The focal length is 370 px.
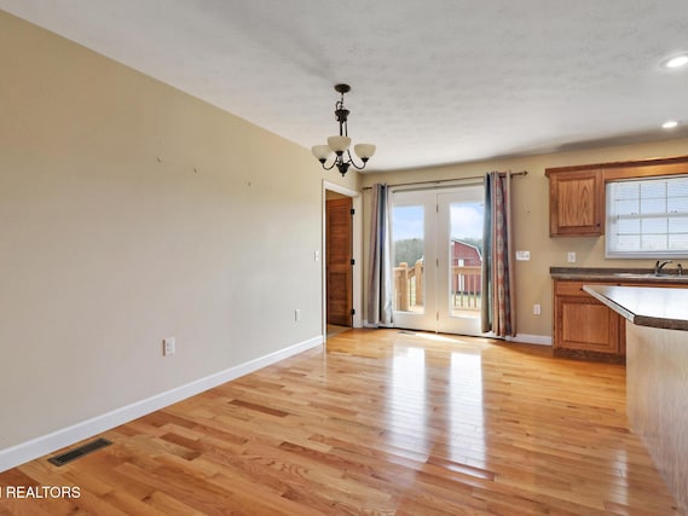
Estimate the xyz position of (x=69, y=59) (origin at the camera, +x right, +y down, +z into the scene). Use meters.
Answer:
(-1.62, -1.17, 2.24)

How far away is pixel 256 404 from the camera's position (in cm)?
281

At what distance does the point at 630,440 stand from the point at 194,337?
3092 millimetres

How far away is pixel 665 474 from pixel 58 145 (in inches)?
144

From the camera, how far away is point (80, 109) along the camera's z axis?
7.52ft

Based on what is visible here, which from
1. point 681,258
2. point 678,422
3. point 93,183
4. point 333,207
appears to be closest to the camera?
point 678,422

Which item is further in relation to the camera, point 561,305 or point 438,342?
point 438,342

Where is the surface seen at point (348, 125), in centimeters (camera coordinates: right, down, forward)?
(5, -127, 351)

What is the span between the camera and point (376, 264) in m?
5.43

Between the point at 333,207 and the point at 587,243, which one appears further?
the point at 333,207

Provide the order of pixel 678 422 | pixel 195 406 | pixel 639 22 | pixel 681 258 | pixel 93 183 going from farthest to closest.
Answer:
1. pixel 681 258
2. pixel 195 406
3. pixel 93 183
4. pixel 639 22
5. pixel 678 422

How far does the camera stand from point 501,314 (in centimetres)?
463

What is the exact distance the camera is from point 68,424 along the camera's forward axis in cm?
226

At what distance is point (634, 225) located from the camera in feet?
13.4

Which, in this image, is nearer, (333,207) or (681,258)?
(681,258)

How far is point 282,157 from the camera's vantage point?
3957mm

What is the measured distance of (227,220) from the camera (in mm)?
3313

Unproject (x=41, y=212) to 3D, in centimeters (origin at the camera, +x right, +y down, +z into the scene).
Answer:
(-169, -26, 213)

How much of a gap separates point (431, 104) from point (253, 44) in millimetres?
1523

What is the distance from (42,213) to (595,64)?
352cm

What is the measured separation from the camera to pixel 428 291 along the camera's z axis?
5240 mm

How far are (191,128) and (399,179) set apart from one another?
10.4 feet

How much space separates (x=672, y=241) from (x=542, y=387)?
8.18ft
